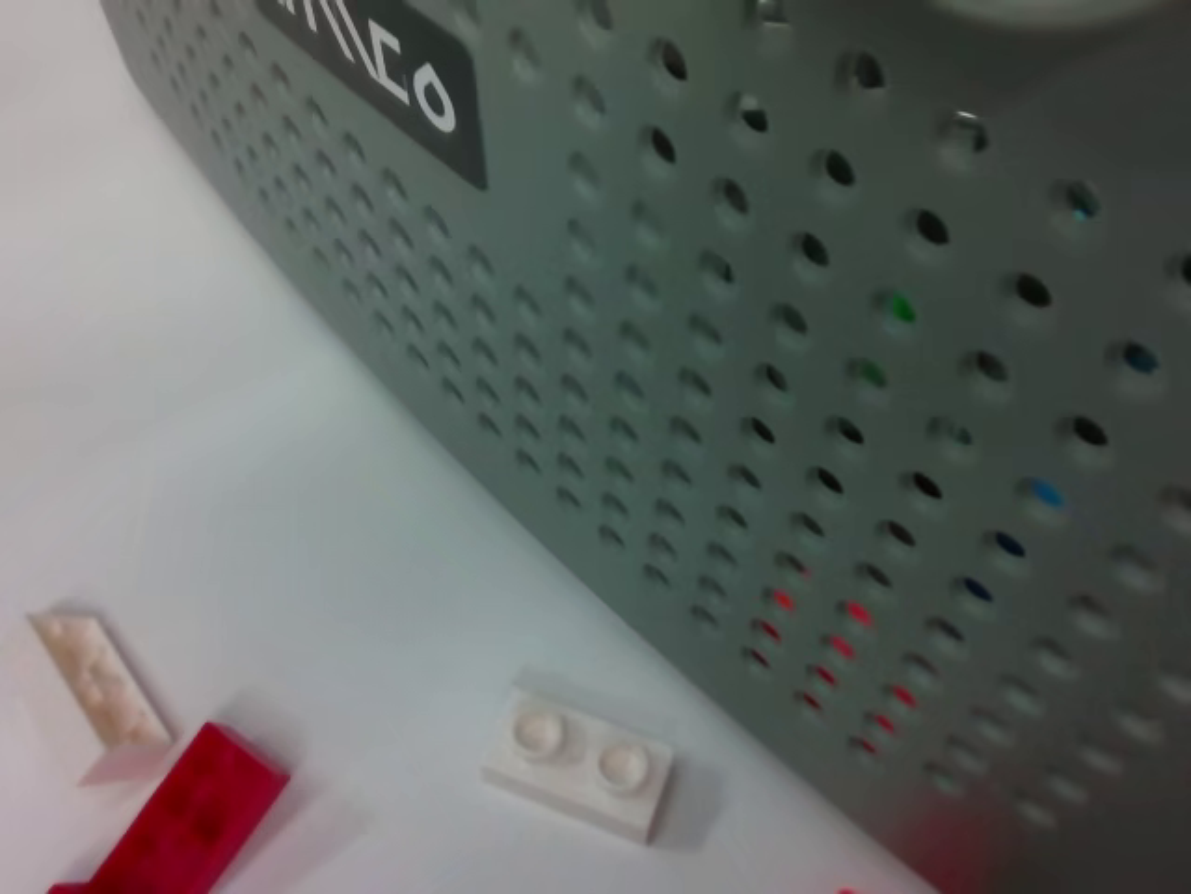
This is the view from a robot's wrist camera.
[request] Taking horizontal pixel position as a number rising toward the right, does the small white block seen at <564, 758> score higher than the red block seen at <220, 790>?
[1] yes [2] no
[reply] 1
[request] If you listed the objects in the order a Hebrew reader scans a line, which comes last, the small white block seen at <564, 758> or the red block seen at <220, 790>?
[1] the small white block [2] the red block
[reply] 2
